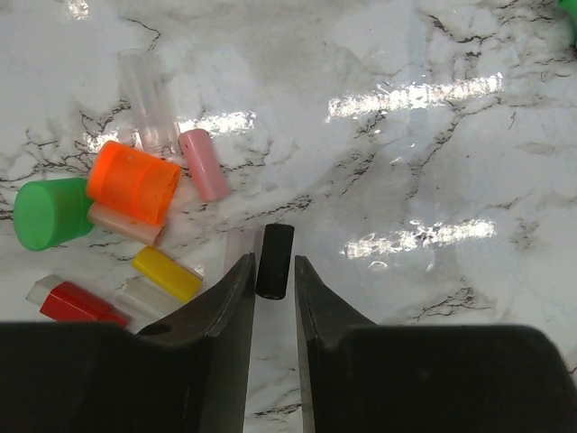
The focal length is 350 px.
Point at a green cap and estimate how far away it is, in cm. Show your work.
Position in the image: (50, 207)
Endpoints: (50, 180), (55, 244)
Size in the image = sqrt((55 - 50)^2 + (244 - 180)^2) = 64 px
Real size: about 2.4 cm
Distance = focal length * real size / size in the image = 350 * 2.4 / 64 = 13.1 cm
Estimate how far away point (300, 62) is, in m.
0.153
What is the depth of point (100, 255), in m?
0.160
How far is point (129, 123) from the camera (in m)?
0.151
